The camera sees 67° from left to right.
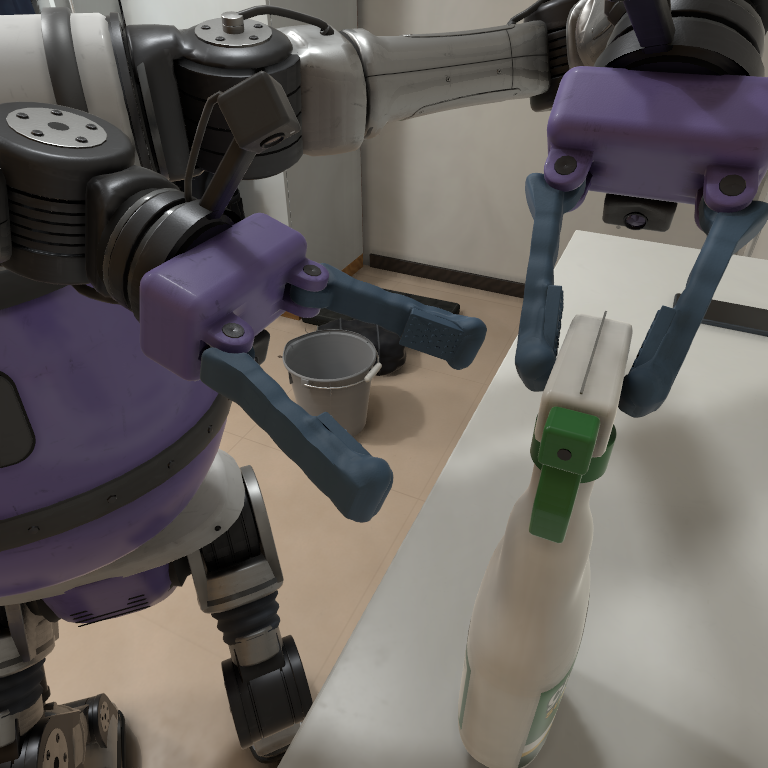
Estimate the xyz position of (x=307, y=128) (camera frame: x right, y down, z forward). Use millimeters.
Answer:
(-63, -209, 473)

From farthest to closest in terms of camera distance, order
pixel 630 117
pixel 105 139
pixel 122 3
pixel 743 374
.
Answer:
1. pixel 122 3
2. pixel 743 374
3. pixel 105 139
4. pixel 630 117

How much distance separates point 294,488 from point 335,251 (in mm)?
1251

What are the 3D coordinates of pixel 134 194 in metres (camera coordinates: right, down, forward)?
(-0.114, -0.087, 0.266)

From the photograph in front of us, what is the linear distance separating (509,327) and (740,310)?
1541 millimetres

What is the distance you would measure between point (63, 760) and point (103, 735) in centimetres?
22.4

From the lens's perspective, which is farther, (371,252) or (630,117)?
(371,252)

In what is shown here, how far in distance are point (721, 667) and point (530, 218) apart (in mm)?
2168

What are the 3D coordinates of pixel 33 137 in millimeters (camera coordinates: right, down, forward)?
(-156, -110, 258)

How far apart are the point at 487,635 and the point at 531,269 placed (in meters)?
0.177

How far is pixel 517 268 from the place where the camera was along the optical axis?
2.510 meters

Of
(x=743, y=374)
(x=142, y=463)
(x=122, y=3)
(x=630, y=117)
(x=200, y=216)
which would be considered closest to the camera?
(x=630, y=117)

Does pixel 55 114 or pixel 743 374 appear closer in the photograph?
pixel 55 114

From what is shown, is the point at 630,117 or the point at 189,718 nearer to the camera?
the point at 630,117

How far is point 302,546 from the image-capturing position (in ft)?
4.868

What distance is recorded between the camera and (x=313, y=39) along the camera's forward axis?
449mm

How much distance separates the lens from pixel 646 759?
0.371 meters

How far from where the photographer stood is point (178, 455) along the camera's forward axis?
0.533 metres

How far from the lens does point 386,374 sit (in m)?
2.085

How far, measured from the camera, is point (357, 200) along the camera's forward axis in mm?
2601

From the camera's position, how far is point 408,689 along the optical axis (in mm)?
407

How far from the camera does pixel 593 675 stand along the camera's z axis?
16.33 inches

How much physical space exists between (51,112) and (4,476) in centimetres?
28.9
